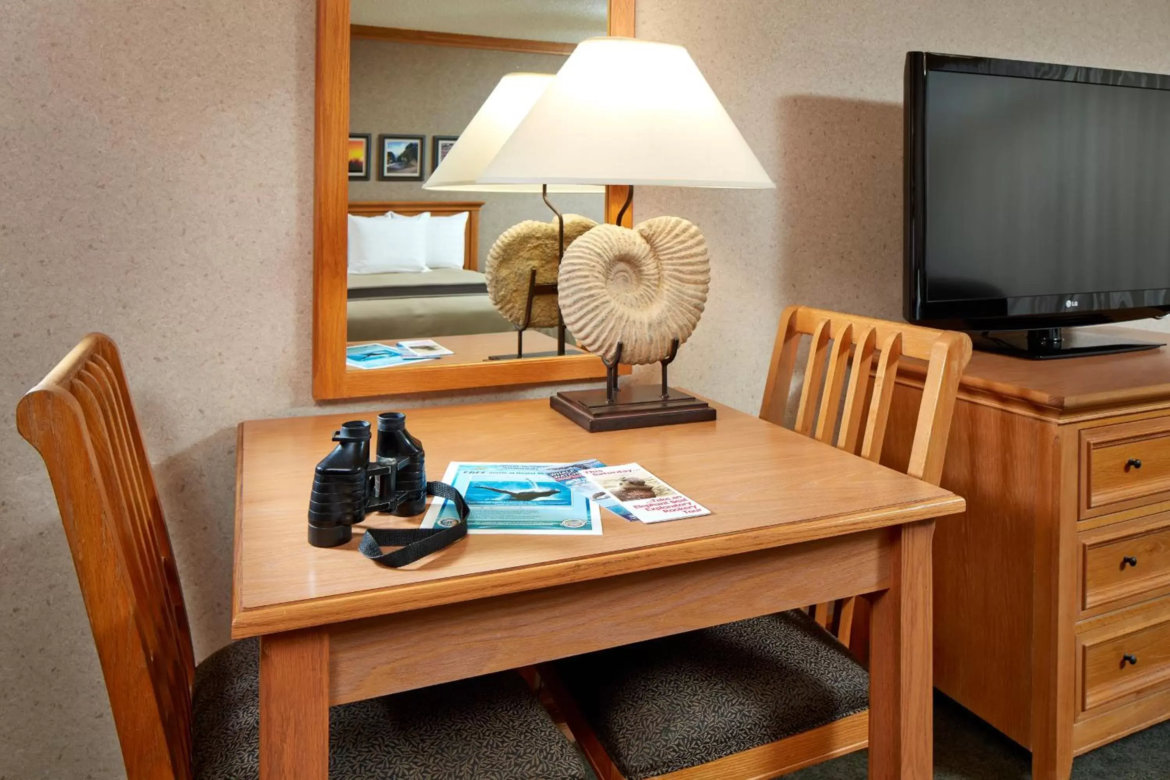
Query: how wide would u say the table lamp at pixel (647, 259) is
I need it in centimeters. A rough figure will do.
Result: 45 centimeters.
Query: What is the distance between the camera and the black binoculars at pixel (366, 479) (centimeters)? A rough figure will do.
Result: 142 centimeters.
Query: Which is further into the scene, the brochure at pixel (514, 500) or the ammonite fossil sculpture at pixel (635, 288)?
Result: The ammonite fossil sculpture.
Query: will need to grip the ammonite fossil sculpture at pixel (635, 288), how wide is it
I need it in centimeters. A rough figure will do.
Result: 24 centimeters.
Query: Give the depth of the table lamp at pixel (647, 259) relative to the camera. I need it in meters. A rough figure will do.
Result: 1.89 meters.
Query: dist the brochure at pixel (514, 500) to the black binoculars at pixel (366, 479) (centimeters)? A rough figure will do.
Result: 20 centimeters.
